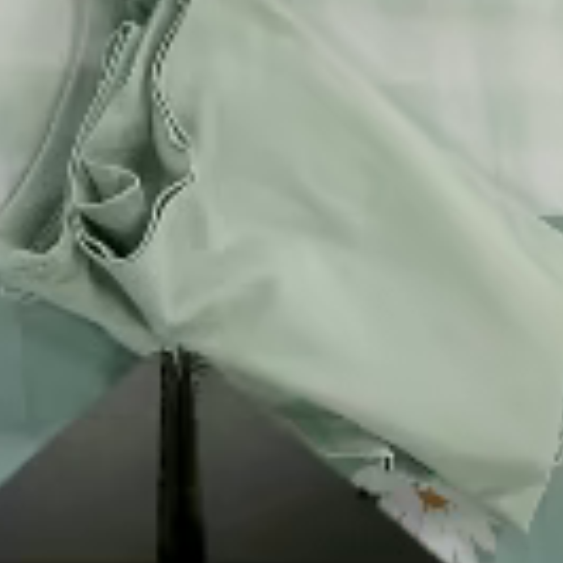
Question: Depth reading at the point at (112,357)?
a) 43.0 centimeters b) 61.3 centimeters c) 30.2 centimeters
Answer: a)

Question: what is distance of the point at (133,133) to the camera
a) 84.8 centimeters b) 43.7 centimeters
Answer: b)

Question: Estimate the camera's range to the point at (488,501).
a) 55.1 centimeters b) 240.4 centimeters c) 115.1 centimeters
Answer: a)

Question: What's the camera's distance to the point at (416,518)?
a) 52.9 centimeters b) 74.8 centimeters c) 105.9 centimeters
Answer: a)

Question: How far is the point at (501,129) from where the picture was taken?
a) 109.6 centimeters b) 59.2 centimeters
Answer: b)

